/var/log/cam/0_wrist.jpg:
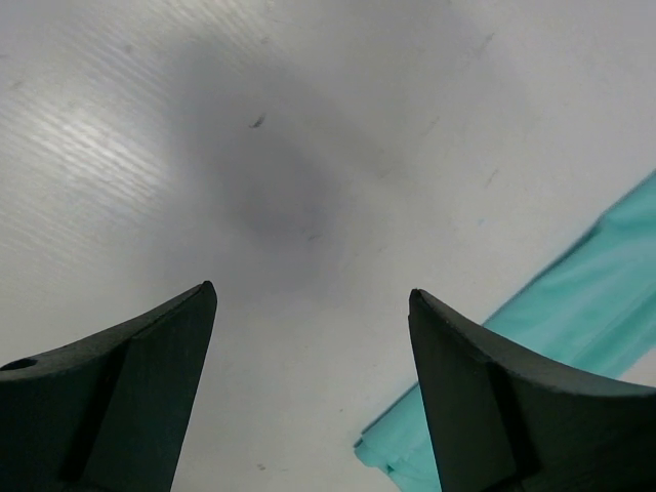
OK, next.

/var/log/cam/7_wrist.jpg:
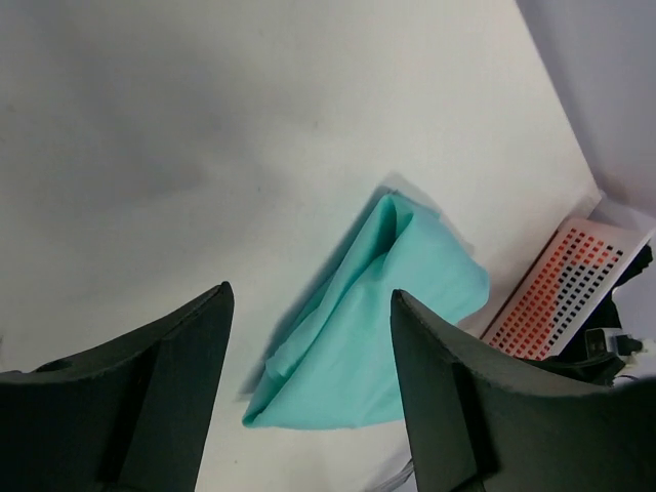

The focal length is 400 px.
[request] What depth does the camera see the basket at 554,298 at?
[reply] Estimated at 60.1 cm.
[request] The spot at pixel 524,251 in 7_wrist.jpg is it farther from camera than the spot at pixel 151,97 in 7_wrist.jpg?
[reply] Yes.
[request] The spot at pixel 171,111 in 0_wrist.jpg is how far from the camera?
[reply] Roughly 20.6 cm.
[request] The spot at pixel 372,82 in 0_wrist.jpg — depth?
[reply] The spot at pixel 372,82 in 0_wrist.jpg sits about 22.8 cm away.
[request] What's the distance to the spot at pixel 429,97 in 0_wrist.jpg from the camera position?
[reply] Roughly 24.2 cm.
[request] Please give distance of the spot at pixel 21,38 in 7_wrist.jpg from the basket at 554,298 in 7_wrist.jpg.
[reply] Somewhere around 66.4 cm.
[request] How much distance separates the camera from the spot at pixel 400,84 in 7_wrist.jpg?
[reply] It's roughly 22.7 cm from the lens.
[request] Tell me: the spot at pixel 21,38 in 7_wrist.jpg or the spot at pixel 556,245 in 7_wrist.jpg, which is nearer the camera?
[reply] That would be the spot at pixel 21,38 in 7_wrist.jpg.
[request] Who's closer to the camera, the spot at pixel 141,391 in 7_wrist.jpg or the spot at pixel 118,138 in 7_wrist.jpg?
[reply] It looks like the spot at pixel 141,391 in 7_wrist.jpg is nearer.
